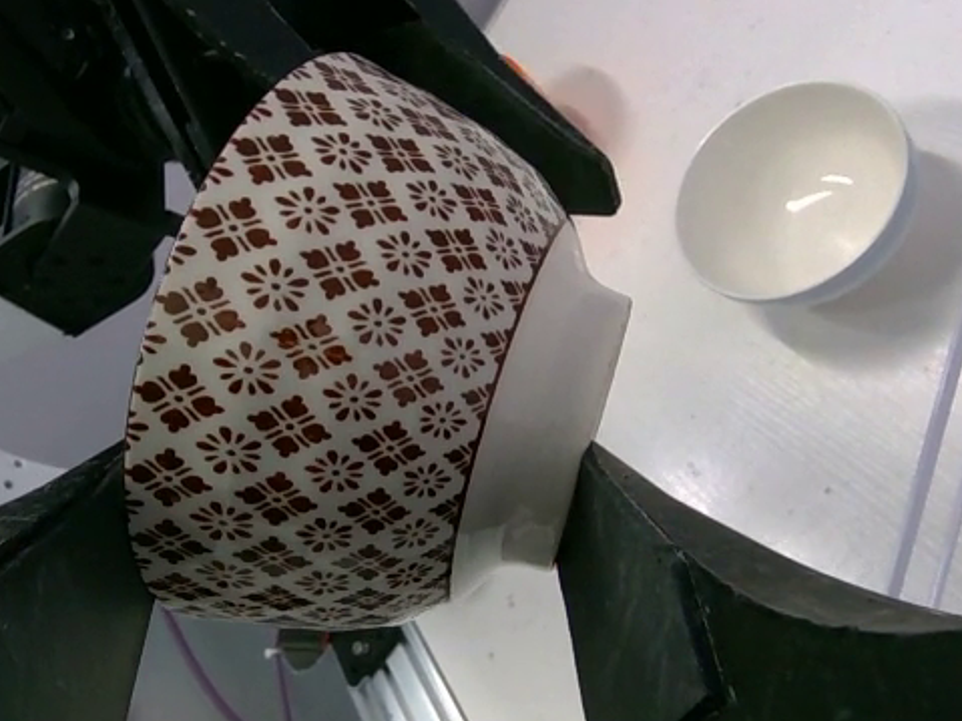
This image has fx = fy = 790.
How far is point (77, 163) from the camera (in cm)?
28.2
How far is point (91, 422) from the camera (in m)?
0.860
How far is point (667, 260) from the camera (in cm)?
51.6
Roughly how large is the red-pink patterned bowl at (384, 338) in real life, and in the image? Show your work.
Physical span ≈ 9.0 cm
Opposite edges: (289, 624), (458, 115)
Span in pixels = √((458 − 289)² + (624 − 115)²) = 536 px
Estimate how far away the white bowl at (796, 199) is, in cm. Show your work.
Physical span ≈ 11.7 cm
Opposite edges: (681, 192), (912, 192)
Span in pixels = 912 − 681 = 231 px
Distance = focal length × physical span ÷ span in pixels = 790 × 11.7 ÷ 231 = 40.0 cm
